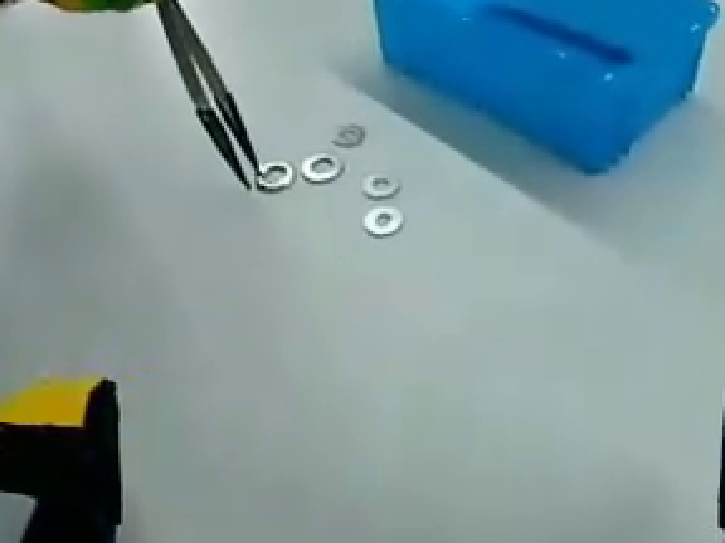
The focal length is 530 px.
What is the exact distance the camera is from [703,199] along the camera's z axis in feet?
0.64

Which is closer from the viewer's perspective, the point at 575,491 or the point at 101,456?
the point at 101,456

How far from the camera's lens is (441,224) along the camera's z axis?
0.692 feet

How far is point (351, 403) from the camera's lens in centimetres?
16.8

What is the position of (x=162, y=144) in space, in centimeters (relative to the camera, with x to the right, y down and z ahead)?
(-11.2, -6.5, 27.5)

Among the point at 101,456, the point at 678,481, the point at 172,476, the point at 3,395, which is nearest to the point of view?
the point at 101,456

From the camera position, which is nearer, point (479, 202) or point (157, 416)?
point (157, 416)

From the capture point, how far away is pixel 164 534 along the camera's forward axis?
0.14 metres

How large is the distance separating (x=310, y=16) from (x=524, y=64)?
8.27 inches

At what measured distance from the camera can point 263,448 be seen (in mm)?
162

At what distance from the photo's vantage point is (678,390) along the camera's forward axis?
14.8 cm

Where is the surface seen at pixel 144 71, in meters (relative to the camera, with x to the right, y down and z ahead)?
(-0.159, -0.133, 0.338)

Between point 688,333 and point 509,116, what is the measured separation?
0.13 meters

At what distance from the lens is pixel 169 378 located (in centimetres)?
18.2

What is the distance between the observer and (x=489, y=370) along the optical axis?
168 mm

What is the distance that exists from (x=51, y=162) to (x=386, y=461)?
0.26 metres

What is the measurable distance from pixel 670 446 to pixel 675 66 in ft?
0.55

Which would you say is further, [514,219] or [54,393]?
[514,219]

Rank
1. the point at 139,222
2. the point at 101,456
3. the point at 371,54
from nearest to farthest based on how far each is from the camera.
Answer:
the point at 101,456 < the point at 139,222 < the point at 371,54

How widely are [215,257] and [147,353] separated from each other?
1.98 inches

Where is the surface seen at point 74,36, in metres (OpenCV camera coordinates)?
(-0.281, -0.202, 0.415)

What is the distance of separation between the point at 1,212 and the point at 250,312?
18.2cm

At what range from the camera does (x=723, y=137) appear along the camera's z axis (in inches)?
8.49
